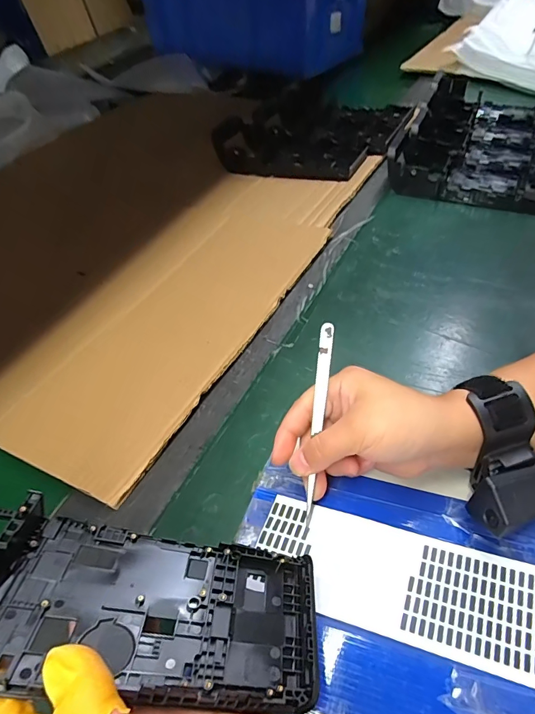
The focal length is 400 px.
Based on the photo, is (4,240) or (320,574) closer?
(320,574)

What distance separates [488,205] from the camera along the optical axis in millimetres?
522

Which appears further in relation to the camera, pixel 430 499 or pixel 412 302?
pixel 412 302

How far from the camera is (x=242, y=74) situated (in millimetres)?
966

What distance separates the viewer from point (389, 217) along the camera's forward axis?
1.738 ft

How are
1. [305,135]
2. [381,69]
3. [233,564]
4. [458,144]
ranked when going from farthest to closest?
[381,69] > [305,135] > [458,144] > [233,564]

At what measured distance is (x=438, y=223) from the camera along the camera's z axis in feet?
1.69

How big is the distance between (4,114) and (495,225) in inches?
30.11

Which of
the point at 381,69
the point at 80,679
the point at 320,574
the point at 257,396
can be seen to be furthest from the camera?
the point at 381,69

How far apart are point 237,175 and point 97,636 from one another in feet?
2.11

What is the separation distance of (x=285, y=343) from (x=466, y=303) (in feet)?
0.61

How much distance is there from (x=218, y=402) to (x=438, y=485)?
193 millimetres

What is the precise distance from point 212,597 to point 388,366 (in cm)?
24.4

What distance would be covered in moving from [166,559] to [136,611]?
0.03 metres

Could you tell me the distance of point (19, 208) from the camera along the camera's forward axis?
2.721ft

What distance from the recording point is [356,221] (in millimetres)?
528

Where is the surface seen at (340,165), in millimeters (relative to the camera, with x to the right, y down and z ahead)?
(111, -262, 614)

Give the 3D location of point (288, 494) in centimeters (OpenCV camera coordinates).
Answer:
(1.6, 10.1, 27.4)

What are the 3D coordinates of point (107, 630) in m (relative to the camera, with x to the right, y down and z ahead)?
(-0.068, 0.119, 0.164)

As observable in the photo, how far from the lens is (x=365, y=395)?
23.7cm

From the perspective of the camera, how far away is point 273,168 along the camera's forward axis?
65.2cm

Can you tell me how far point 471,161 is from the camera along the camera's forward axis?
1.938 ft

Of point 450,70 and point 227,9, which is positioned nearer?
point 450,70
